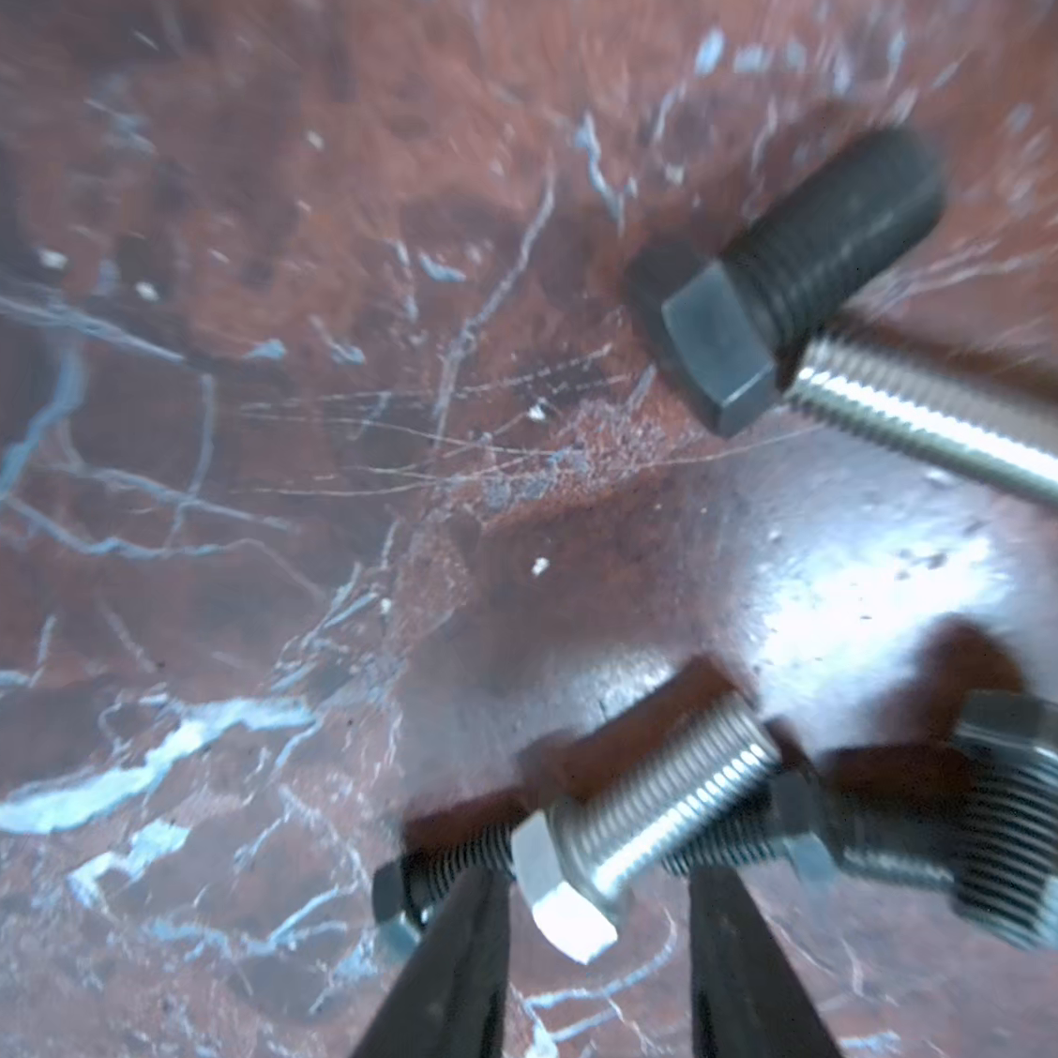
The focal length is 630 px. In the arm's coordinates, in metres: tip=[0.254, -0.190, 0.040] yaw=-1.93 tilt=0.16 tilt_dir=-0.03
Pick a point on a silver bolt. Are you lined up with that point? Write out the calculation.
Silver bolt: pixel (585, 847)
Spot straight below the gripper: (604, 787)
Gap right in the picture ~ -0.003 m
Gap up in the picture ~ -0.009 m
Picture right, in the arm's axes = (cos(yaw), sin(yaw)) = (cos(-1.93), sin(-1.93)) = (-0.352, -0.936)
Picture up, in the arm's axes = (-sin(yaw), cos(yaw)) = (0.936, -0.352)
Move = gap right * picture right + gap up * picture up = -0.003 * (-0.352, -0.936) + (-0.009) * (0.936, -0.352) = (-0.007, 0.006) m
Target = tip + move = (0.254, -0.190) + (-0.007, 0.006) = (0.247, -0.184) m
Length of the move = sqrt((-0.007)**2 + 0.006**2) = 0.009 m
Lined up (within 0.02 m)? 0.009 < 0.02, so yes
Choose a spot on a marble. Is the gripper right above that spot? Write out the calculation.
Marble: pixel (222, 504)
Spot straight below the gripper: (604, 787)
Gap right in the picture ~ -0.070 m
Gap up in the picture ~ 0.049 m
Picture right, in the arm's axes = (cos(yaw), sin(yaw)) = (cos(-1.93), sin(-1.93)) = (-0.352, -0.936)
Picture up, in the arm's axes = (-sin(yaw), cos(yaw)) = (0.936, -0.352)
Move = gap right * picture right + gap up * picture up = -0.070 * (-0.352, -0.936) + 0.049 * (0.936, -0.352) = (0.071, 0.048) m
Target = tip + move = (0.254, -0.190) + (0.071, 0.048) = (0.325, -0.142) m
Length of the move = sqrt(0.071**2 + 0.048**2) = 0.086 m
Lined up (within 0.02 m)? 0.086 >= 0.02, so no
